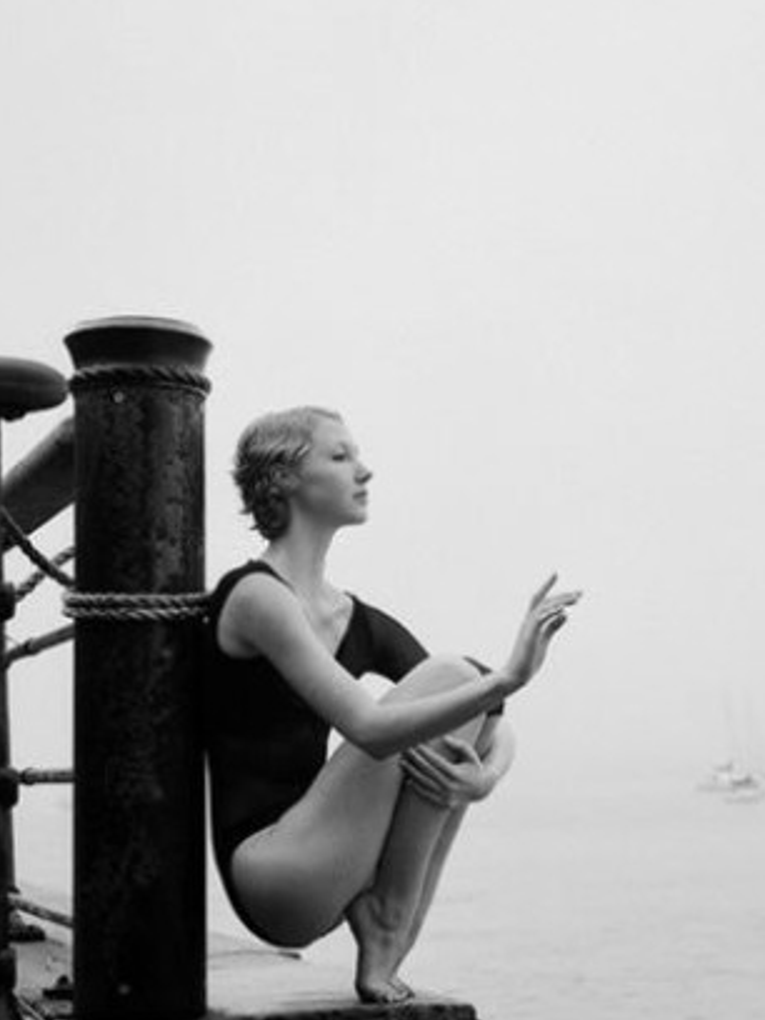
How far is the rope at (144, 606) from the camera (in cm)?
299.0
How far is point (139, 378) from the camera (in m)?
2.98
